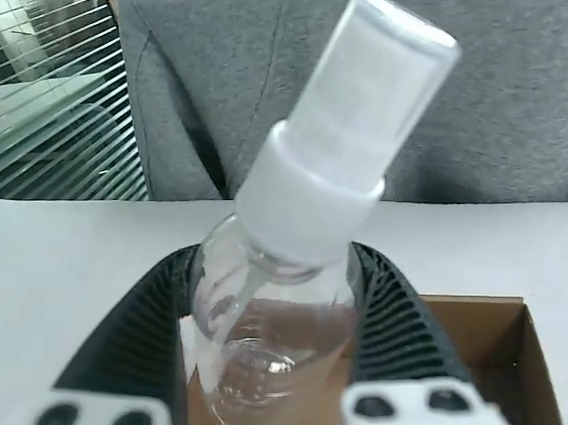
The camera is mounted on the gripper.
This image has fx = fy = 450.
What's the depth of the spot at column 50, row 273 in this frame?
Roughly 441 mm.
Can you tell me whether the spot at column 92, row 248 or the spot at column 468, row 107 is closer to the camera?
The spot at column 468, row 107 is the nearer one.
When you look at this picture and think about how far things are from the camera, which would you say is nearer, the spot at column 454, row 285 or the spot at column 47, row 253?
The spot at column 454, row 285 is closer.
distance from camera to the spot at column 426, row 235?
Close to 395 mm.
